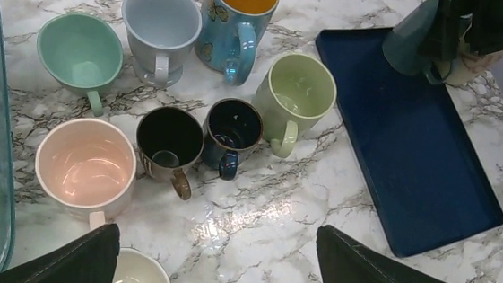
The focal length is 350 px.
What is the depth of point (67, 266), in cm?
10.4
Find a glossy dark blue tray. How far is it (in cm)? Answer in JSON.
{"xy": [433, 196], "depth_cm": 52.4}
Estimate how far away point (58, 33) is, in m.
0.393
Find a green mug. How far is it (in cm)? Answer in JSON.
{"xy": [296, 94], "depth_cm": 48.0}
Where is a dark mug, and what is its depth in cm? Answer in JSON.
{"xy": [232, 126], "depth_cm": 43.5}
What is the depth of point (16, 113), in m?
0.403
